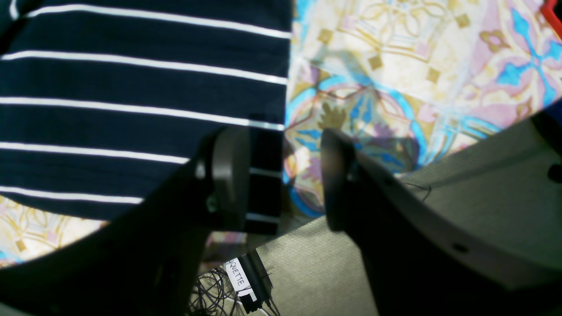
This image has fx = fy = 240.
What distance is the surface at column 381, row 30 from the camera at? The depth is 139 mm.
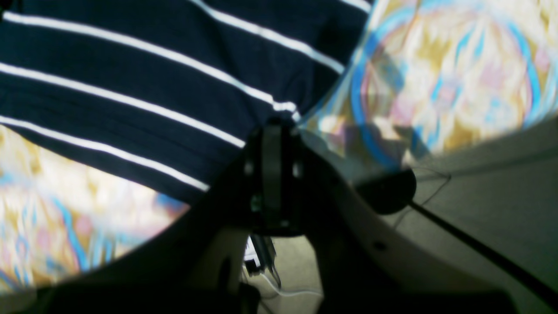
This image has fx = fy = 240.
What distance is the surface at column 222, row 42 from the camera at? The depth is 113 mm.
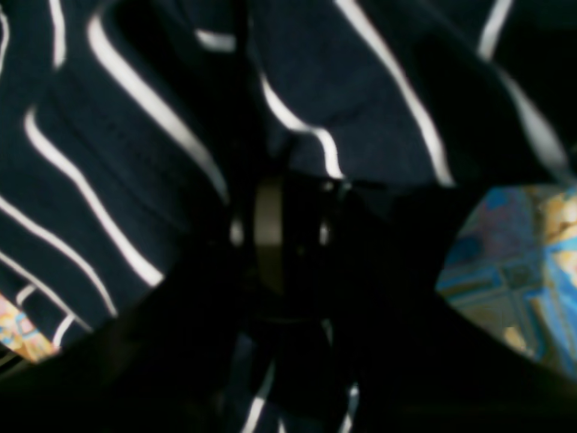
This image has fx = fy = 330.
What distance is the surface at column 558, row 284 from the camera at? The depth is 99 mm.
